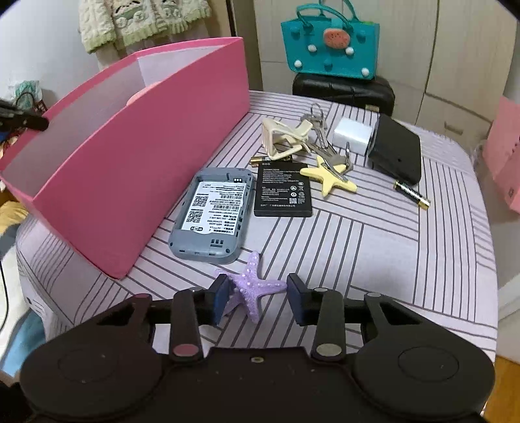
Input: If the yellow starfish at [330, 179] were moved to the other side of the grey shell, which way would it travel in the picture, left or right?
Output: Left
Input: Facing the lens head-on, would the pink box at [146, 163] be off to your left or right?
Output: Right
